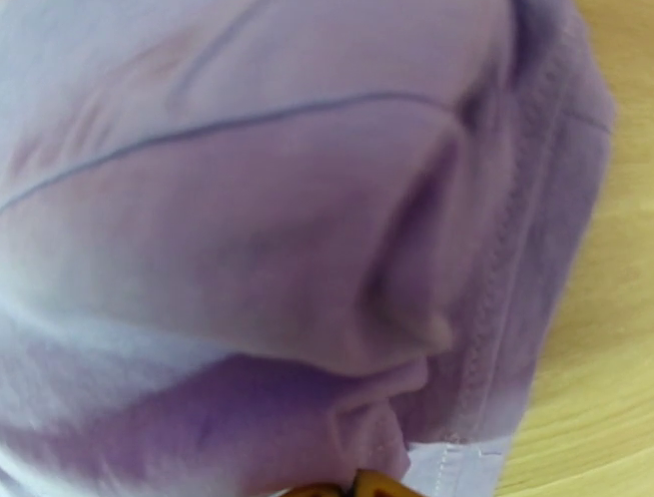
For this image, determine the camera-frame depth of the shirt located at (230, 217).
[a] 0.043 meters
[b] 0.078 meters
b
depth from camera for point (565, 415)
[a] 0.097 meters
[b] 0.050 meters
a
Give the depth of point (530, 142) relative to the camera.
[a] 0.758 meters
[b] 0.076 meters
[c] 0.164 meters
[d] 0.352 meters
b
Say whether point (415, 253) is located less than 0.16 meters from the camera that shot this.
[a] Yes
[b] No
a
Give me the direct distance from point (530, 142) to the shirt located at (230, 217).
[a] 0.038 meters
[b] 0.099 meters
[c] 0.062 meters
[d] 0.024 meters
c
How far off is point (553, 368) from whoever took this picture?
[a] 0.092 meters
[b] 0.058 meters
a
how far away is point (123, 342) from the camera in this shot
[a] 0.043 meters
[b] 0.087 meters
b
